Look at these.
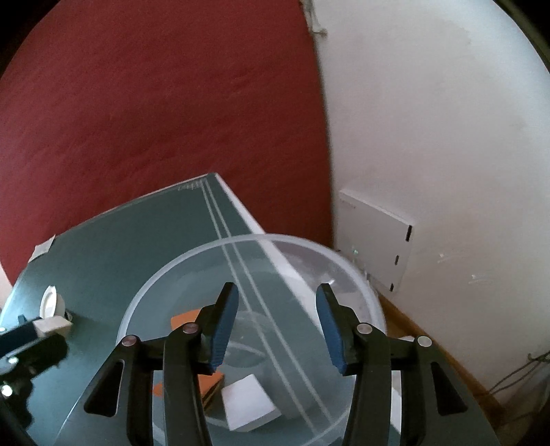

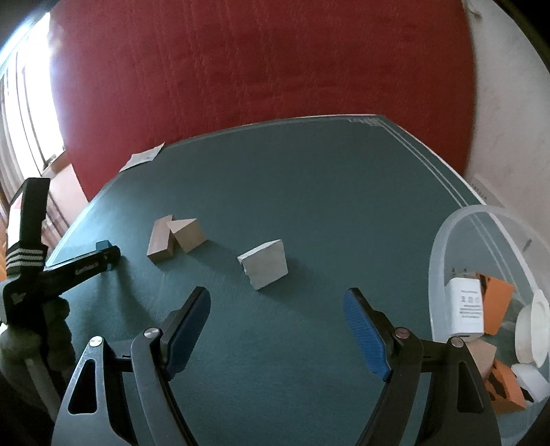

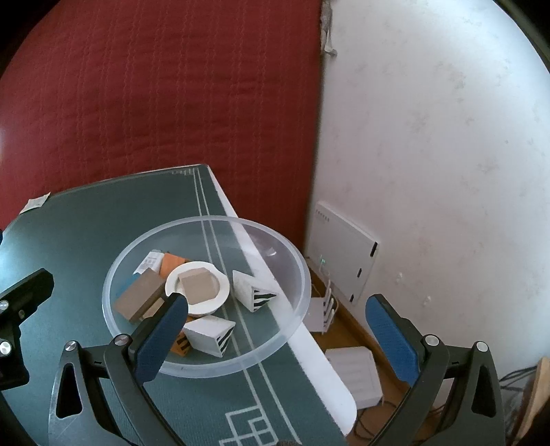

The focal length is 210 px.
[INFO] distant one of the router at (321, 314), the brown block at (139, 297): The router.
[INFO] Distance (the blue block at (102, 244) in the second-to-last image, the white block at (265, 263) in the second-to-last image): 21 centimetres.
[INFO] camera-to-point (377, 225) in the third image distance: 72 centimetres.
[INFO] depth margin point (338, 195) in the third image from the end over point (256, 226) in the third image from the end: 61 centimetres.
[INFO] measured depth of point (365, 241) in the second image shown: 18 centimetres.
